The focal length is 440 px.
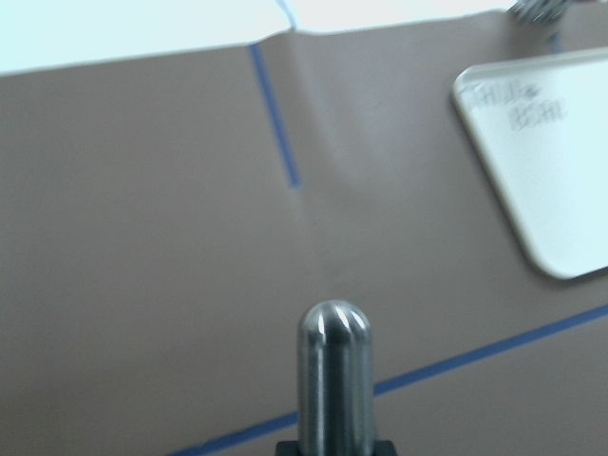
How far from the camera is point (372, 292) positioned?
385 millimetres

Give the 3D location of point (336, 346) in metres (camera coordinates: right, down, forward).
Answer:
(0.008, 0.030, 0.116)

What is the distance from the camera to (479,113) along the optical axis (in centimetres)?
47.0

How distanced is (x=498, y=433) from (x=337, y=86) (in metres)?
0.35

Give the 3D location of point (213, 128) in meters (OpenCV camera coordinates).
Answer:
(-0.087, -0.098, 0.424)

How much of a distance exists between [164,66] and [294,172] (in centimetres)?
17.1

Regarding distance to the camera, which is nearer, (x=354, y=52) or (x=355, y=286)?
(x=355, y=286)

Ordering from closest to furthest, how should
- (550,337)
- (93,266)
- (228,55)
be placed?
(93,266)
(550,337)
(228,55)

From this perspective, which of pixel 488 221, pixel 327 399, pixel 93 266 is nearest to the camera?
pixel 327 399

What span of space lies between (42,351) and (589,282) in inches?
18.81

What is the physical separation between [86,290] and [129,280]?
3.3 cm

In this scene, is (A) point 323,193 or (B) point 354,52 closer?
(A) point 323,193

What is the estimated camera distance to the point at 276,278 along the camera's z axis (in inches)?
14.93

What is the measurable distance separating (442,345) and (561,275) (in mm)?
142

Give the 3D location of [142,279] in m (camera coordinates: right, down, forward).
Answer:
(-0.133, 0.041, 0.365)

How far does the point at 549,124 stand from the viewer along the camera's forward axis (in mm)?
477

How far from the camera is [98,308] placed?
353 millimetres

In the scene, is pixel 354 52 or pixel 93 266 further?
pixel 354 52

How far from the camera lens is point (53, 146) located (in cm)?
39.8

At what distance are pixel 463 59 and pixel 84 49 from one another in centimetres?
40.3

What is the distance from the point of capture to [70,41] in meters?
0.44

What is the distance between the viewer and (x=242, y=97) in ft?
1.45

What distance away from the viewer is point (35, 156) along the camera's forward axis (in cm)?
39.2
